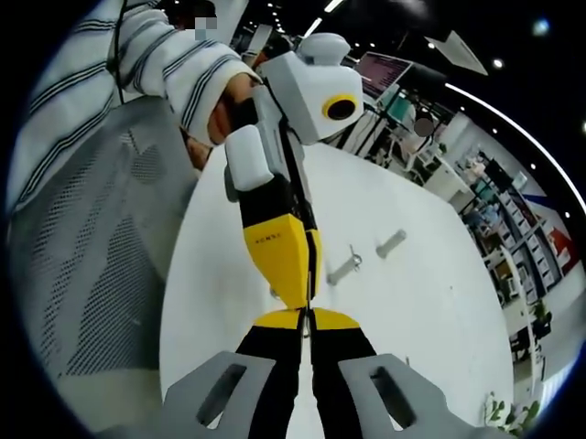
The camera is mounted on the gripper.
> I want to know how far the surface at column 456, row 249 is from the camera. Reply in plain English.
From the lens, the surface at column 456, row 249 is about 53.8 cm away.
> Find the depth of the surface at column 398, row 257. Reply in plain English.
From the viewpoint of this photo, the surface at column 398, row 257 is 35.9 cm away.
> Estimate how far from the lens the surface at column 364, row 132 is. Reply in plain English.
The distance from the camera to the surface at column 364, row 132 is 184.4 cm.
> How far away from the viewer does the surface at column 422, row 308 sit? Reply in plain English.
The distance from the camera to the surface at column 422, row 308 is 29.4 cm.
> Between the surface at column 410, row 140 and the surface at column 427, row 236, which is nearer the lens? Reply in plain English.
The nearer to the camera, of the surface at column 427, row 236 and the surface at column 410, row 140, is the surface at column 427, row 236.
